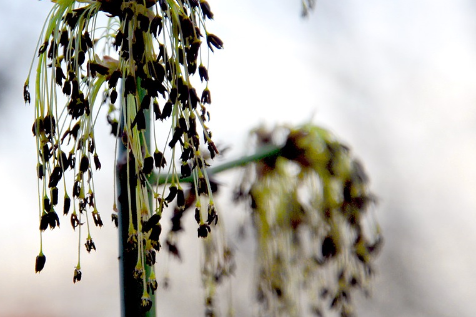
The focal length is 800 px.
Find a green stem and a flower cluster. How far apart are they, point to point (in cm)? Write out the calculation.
Green stem: pixel (222, 167), depth: about 14.2 cm
Flower cluster: pixel (132, 82), depth: about 12.3 cm
Offset across the image: about 2.2 cm
Depth offset = 14.2 - 12.3 = 1.9 cm
Straight-line distance = sqrt(offset across the image^2 + depth offset^2) = sqrt(2.2^2 + 1.9^2) = 2.9 cm
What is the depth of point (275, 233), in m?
0.189
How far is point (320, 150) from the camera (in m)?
0.168
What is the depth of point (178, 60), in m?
0.127
